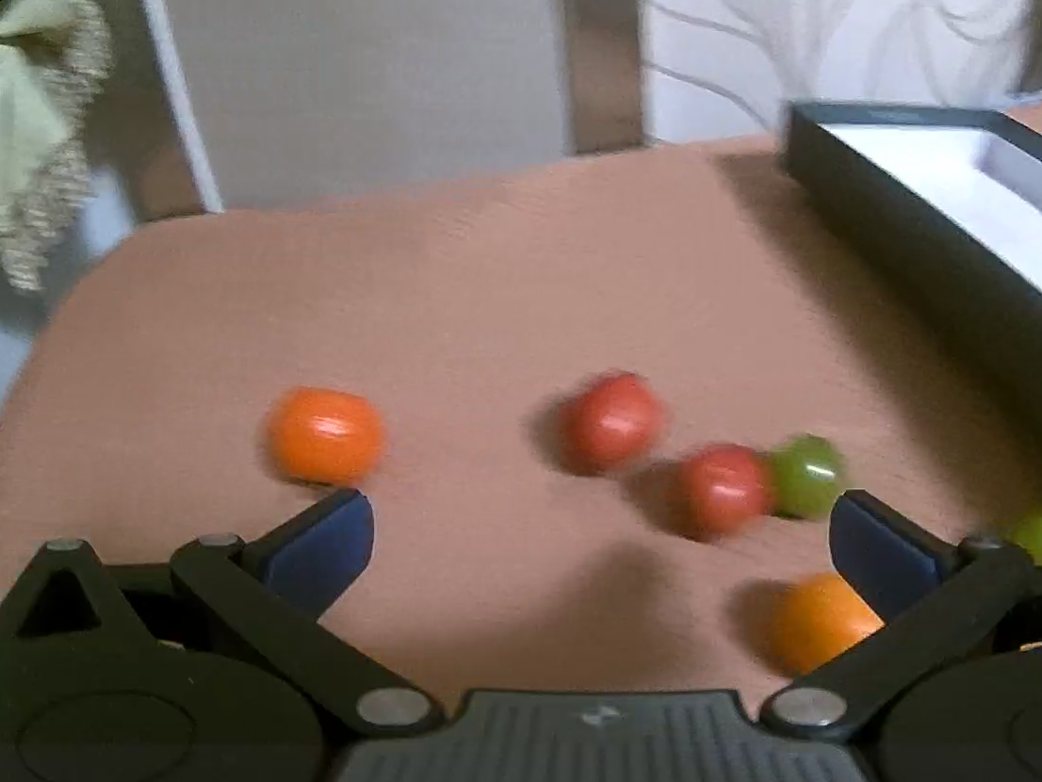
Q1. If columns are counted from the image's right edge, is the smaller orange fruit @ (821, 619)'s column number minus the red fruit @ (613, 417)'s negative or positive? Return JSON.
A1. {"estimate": "negative"}

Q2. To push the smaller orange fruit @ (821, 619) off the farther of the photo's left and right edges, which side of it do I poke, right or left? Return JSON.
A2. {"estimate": "right"}

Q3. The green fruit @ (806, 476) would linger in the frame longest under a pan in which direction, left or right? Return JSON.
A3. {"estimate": "right"}

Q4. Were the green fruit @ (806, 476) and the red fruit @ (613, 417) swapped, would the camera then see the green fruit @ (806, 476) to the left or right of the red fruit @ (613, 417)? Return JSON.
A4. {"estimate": "left"}

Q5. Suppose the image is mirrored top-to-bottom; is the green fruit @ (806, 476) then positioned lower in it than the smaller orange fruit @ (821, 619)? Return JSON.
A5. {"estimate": "yes"}

